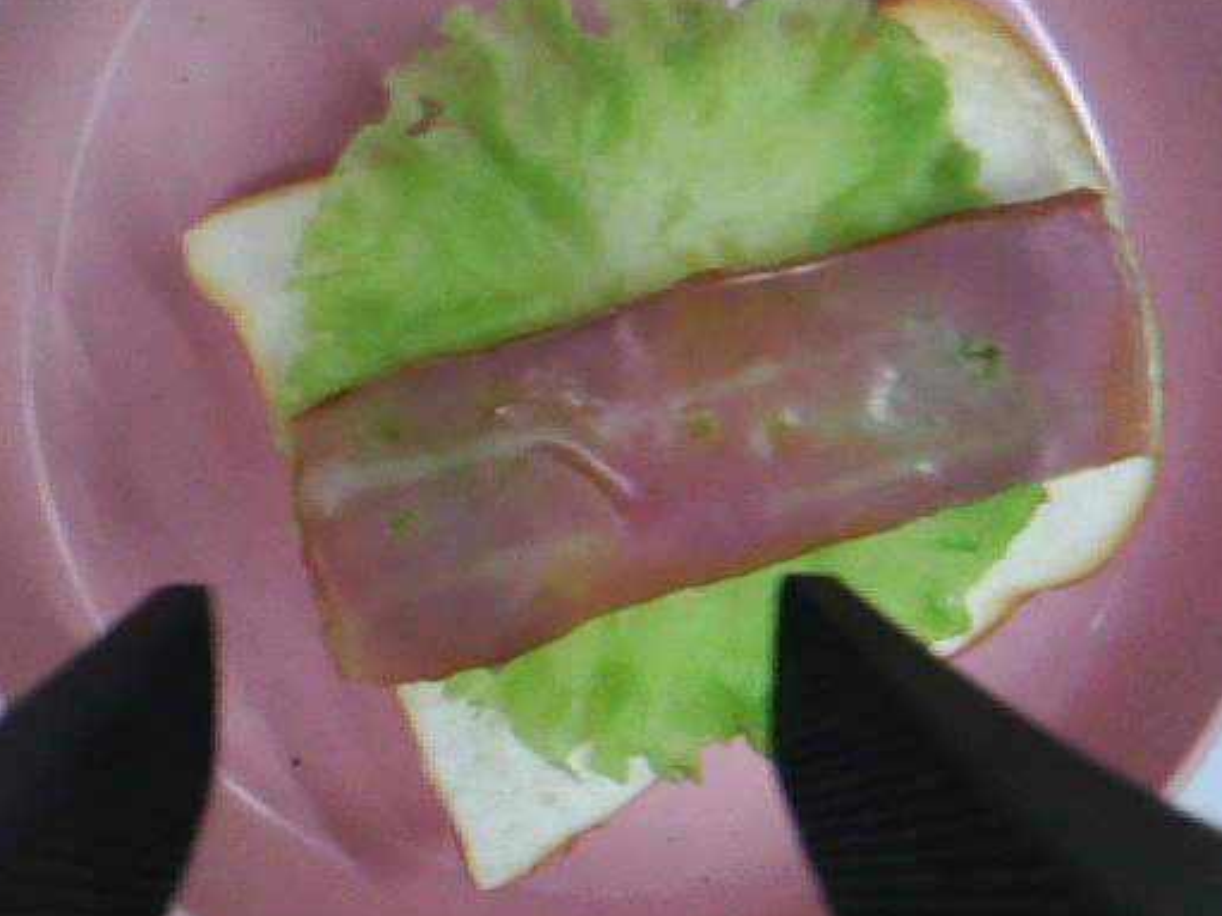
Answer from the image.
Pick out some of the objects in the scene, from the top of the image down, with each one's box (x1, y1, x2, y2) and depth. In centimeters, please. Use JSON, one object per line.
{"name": "bacon slice", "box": [294, 191, 1150, 682], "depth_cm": 15.7}
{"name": "green lettuce leaf", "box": [445, 486, 1045, 780], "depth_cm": 17.4}

